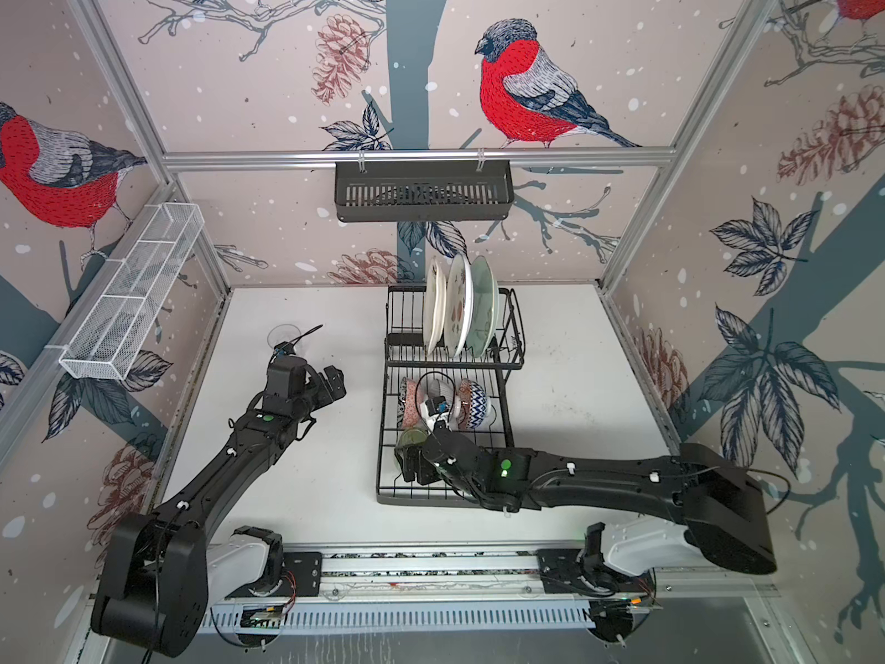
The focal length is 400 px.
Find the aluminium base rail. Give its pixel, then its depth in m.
(381, 590), 0.734 m
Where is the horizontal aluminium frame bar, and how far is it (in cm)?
(171, 160), 94.1 cm
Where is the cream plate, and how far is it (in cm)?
(434, 315), 69.6 cm
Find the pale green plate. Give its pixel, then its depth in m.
(482, 332), 0.692 m
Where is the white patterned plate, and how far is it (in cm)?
(461, 326), 69.2 cm
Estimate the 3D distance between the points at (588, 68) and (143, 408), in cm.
120.3
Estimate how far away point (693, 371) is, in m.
0.911
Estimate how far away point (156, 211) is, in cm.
89.1
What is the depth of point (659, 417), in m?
0.995
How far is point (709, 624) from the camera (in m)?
0.707
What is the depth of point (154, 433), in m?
0.937
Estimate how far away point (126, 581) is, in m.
0.407
